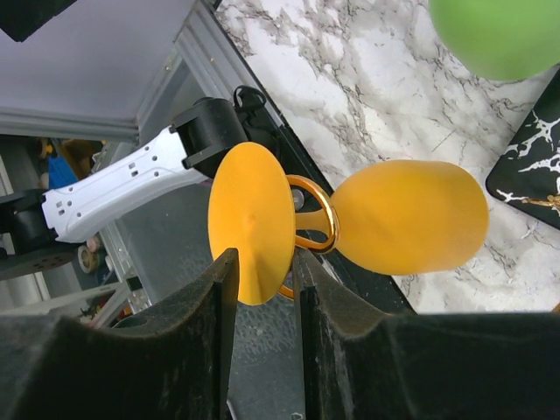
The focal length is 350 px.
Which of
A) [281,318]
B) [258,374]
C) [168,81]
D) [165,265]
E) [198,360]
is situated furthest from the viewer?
[165,265]

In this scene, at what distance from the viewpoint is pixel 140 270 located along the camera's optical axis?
2.505 ft

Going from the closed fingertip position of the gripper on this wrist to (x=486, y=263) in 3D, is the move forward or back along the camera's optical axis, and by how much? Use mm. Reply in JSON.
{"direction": "forward", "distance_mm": 198}

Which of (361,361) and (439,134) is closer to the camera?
(361,361)

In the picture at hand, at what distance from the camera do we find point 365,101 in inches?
16.11

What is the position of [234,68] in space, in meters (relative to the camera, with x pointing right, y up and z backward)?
(-0.072, 0.220, -0.529)

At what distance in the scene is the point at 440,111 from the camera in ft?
1.181

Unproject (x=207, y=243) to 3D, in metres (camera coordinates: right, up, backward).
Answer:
(-0.131, -0.057, -0.612)

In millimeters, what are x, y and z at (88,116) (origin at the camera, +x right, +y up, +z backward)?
(-365, 179, -645)

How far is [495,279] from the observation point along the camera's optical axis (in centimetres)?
34.4

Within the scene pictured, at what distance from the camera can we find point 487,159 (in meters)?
0.338

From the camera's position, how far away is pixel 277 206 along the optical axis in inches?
5.70

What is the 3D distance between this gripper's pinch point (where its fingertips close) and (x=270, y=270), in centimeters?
0.8

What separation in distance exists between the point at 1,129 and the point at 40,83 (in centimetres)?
9.8

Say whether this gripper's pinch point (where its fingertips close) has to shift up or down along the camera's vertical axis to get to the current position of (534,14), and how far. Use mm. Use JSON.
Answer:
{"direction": "up", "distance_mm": 112}

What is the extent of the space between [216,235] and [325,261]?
0.303 meters

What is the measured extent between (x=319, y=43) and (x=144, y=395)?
46.1 centimetres

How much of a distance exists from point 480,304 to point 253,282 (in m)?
0.302

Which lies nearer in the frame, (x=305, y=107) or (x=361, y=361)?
(x=361, y=361)

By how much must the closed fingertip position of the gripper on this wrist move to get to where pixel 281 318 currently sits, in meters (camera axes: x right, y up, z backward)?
(0.006, -0.143, -0.369)

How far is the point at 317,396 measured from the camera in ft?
0.235

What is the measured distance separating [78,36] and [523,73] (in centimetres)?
57.9

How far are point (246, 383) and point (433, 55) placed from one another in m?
0.551

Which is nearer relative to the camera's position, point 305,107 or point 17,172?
point 305,107

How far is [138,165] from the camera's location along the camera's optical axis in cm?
39.2

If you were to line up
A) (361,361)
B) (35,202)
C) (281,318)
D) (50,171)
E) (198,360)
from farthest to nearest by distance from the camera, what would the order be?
(50,171)
(281,318)
(35,202)
(198,360)
(361,361)

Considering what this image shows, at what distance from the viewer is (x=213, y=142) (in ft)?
1.242
